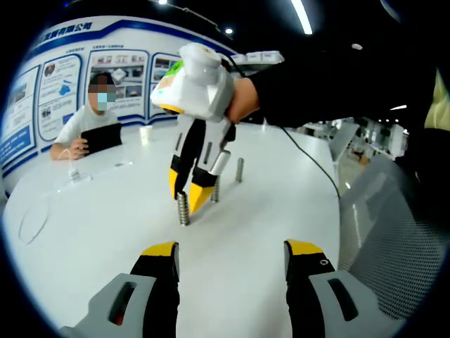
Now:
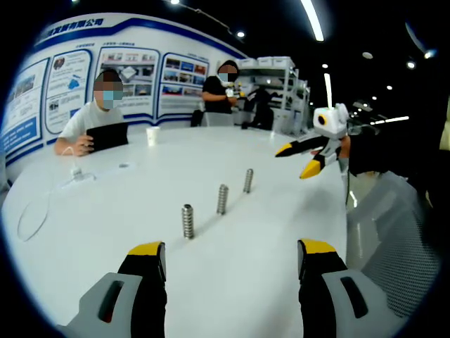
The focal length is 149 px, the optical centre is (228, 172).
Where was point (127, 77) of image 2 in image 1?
[117, 79]
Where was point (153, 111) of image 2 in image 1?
[145, 111]
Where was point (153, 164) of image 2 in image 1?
[148, 161]
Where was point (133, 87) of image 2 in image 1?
[123, 89]
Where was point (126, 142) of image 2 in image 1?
[120, 143]
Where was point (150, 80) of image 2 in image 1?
[140, 81]
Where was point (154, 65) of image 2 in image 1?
[143, 66]
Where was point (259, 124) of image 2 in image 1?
[251, 119]
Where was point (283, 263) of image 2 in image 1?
[277, 245]
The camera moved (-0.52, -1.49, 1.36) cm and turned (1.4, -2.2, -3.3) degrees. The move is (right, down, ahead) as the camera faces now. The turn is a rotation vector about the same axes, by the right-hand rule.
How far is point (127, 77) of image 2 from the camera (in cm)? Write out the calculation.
In image 1: (117, 79)
Lens distortion: too large to triangulate
Estimated depth ≈ 136.7 cm
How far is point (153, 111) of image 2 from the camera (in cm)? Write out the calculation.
In image 1: (145, 111)
Lens distortion: too large to triangulate
Estimated depth ≈ 195.0 cm
